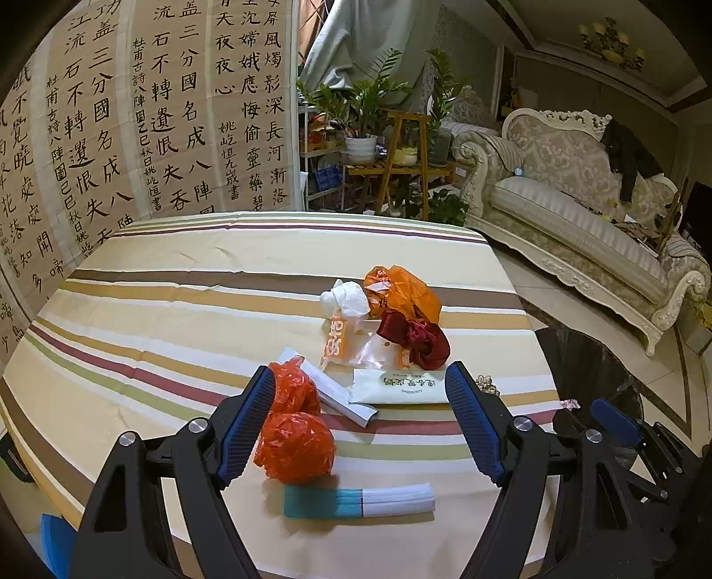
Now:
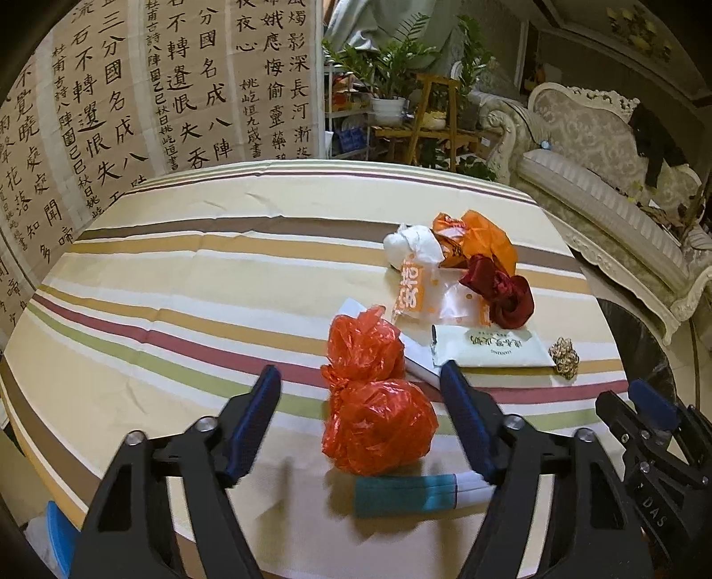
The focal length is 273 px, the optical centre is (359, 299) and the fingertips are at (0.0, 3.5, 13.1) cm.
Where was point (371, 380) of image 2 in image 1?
[284, 412]
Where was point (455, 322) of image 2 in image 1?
[377, 365]
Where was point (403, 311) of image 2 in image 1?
[329, 358]
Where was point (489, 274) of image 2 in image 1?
[400, 325]
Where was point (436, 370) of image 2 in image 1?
[350, 406]
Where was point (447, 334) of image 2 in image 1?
[364, 376]
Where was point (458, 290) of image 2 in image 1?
[378, 338]
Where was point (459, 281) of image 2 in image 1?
[376, 332]
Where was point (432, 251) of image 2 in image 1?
[357, 306]
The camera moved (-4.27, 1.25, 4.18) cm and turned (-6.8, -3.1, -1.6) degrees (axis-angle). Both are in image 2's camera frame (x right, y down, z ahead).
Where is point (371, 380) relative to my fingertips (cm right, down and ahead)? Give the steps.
Same point in image 1: (284, 412)
Lens distortion: too large to triangulate
Depth ≈ 11.4 cm
Right of the camera = (x − centre x) × depth / focal length = (371 − 359) × 11.4 / 273 = 0.5 cm
Down from the camera = (y − centre y) × depth / focal length = (380 − 299) × 11.4 / 273 = 3.4 cm
Offset = (right, down, depth) − fingertips = (0.5, 3.4, 11.4) − (0.0, 3.5, 13.1) = (0.5, -0.1, -1.7) cm
Between the fingers? yes
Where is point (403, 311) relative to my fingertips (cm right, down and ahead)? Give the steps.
Same point in image 1: (329, 358)
Lens distortion: small
Corrected for the turn = (329, 358) rotated by (6.8, 3.1, 1.6) degrees = (343, 324)
Disparity in x = 343 − 403 = -60 px
Pixels from centre = 343 − 359 = -16 px
Depth = (focal length × move right − pixels from centre × move ahead) / disparity = (273 × (-4.27) − (-16) × 4.18) / (-60) = (-1165.71 − (-66.88)) / (-60) = -1098.83 / (-60) = 18.3 cm
Right of the camera = (x − centre x) × depth / focal length = (403 − 359) × 18.3 / 273 = 2.9 cm
Down from the camera = (y − centre y) × depth / focal length = (311 − 299) × 18.3 / 273 = 0.8 cm
Offset = (right, down, depth) − fingertips = (2.9, 0.8, 18.3) − (0.0, 3.5, 13.1) = (2.9, -2.7, 5.2) cm
Between the fingers? no
